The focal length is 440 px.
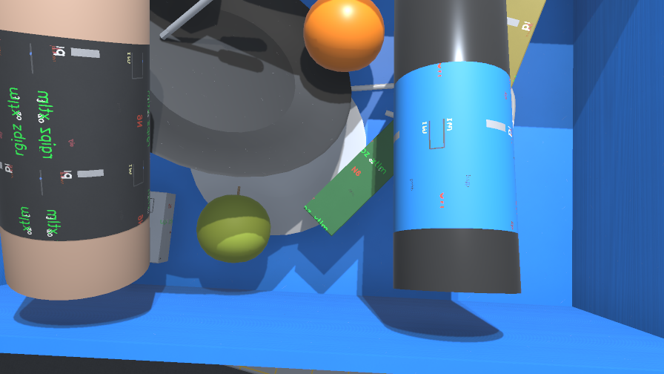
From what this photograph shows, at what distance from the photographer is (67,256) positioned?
0.26m

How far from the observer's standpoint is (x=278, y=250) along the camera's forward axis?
0.48 m

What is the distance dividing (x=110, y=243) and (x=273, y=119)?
0.627ft

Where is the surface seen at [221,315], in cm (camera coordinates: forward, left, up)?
(34.4, 8.7, -10.1)

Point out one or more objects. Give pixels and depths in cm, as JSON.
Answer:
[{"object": "plate", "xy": [241, 88], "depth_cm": 41.5}]

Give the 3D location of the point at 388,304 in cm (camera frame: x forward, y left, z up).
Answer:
(42.6, -5.5, -11.5)

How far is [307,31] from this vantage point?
1.352 ft

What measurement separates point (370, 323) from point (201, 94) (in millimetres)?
245

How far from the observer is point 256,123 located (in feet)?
1.33

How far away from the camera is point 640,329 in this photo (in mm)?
365

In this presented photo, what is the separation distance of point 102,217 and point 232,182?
213 mm

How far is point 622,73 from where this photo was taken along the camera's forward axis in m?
0.40

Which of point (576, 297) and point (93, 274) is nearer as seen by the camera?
point (93, 274)

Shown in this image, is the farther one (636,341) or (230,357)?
(636,341)

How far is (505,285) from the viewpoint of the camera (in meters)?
0.28

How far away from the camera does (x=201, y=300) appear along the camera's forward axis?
401 mm

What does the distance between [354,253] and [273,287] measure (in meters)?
0.10

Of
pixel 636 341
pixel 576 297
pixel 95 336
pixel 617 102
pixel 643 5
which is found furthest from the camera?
pixel 576 297
